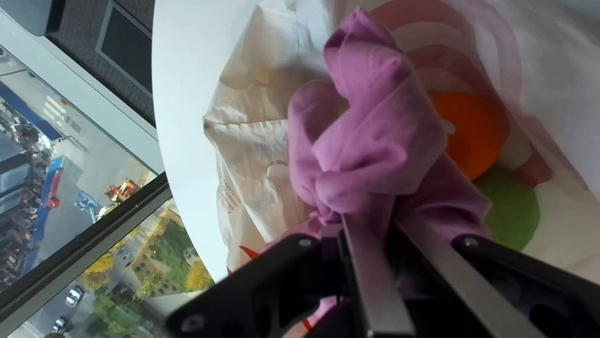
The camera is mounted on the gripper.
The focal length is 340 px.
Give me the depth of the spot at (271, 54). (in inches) It's about 10.6 inches away.
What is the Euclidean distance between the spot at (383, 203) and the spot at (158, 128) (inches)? Around 14.7 inches.
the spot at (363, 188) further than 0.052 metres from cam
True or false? true
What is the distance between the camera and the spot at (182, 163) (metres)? The camera is 0.444 metres from the spot at (182, 163).
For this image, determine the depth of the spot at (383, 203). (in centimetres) I'd say 12.3 centimetres.
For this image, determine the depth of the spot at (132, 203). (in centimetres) Close to 122.1 centimetres.
